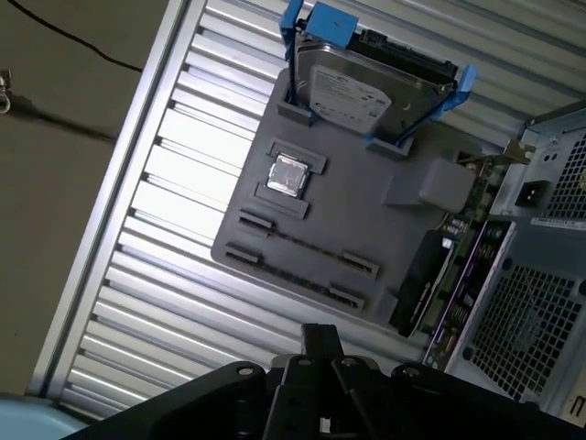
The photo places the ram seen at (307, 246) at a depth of 14.3 inches.
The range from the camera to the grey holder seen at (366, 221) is 14.2 inches.
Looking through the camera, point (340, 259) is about 14.1 inches away.
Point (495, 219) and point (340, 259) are 6.0 inches apart.
